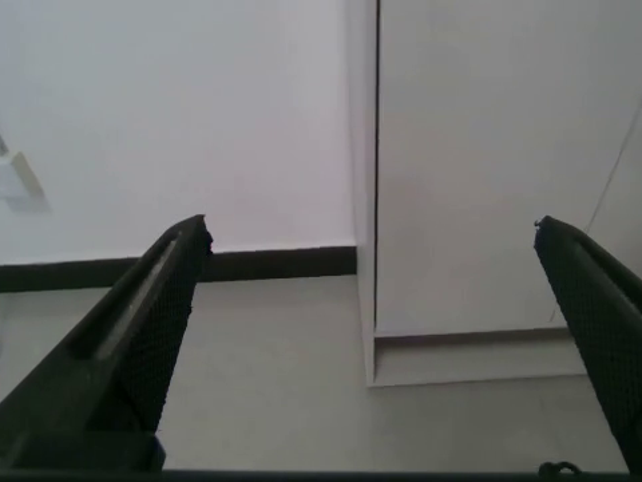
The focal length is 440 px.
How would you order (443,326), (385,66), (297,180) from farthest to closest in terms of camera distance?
(297,180) → (443,326) → (385,66)

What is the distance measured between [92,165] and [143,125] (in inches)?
4.15

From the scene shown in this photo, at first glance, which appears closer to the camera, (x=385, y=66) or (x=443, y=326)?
(x=385, y=66)

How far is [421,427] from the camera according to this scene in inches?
22.27

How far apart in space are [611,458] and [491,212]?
1.242ft

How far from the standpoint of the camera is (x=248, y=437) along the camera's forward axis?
57.2 cm

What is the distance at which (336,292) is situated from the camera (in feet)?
2.409

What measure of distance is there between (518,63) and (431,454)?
0.461 metres

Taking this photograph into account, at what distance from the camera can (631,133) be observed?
0.360 meters

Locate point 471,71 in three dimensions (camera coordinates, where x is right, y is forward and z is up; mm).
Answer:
(115, 328, 130)

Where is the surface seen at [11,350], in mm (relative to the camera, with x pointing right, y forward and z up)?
(-491, 697, -173)

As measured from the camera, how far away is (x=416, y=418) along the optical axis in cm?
57.6

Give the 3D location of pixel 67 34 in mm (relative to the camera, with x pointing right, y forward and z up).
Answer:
(-309, 538, 252)

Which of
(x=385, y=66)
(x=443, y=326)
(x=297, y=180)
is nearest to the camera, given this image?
(x=385, y=66)

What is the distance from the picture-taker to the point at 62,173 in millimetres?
645

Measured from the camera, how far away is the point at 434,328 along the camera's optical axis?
1.716ft

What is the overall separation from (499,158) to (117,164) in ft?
1.719

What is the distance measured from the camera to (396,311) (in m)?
0.499

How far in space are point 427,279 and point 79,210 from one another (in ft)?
1.774

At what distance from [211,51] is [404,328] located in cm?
41.8

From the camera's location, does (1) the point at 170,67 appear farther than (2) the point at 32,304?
No

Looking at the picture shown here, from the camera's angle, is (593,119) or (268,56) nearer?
(593,119)

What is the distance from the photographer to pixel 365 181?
15.22 inches
